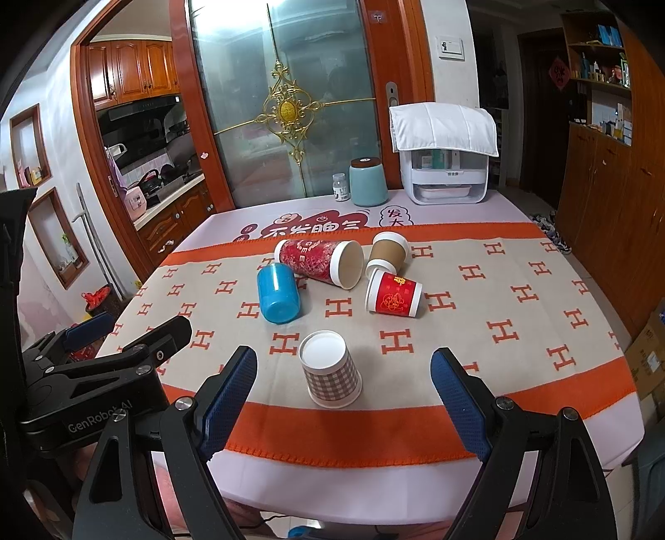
Which side of the image would the tall red patterned cup @ (320, 262) move toward on its way to the white appliance @ (443, 175), the left or the right? Format: JSON
Answer:
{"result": "right"}
If the blue plastic cup @ (277, 294) were picked up and set down at the white appliance @ (443, 175), which way would it have moved across the image: left or right? Format: JSON
Answer:
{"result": "right"}
With the brown cup @ (386, 254) as reference, answer right or left: where is the blue plastic cup @ (277, 294) in the image? Format: JSON
Answer:
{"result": "left"}
